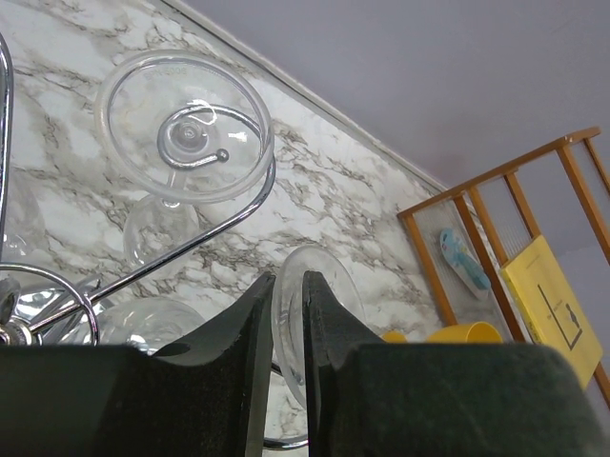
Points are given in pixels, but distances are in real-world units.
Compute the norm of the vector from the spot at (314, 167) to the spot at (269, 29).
8.9 in
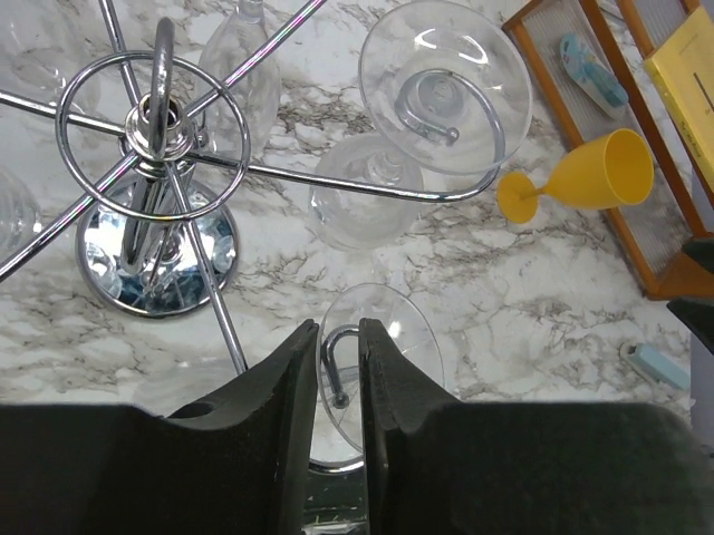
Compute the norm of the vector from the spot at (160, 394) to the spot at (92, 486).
17.3 in
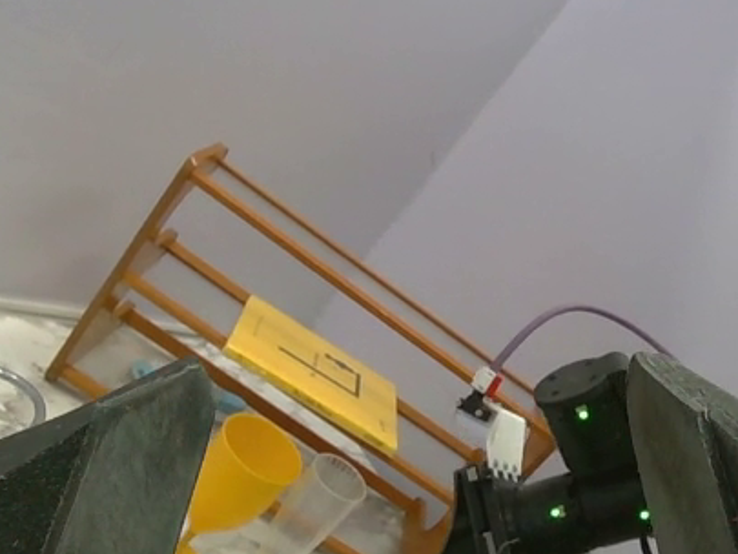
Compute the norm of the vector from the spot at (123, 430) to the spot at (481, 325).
38.3 in
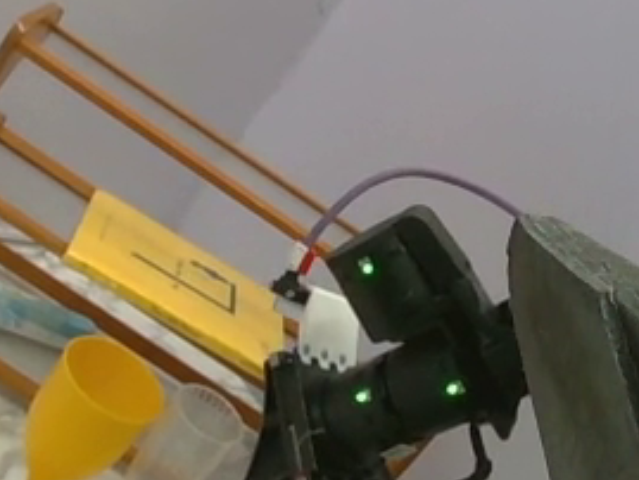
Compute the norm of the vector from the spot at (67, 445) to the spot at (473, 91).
23.5 in
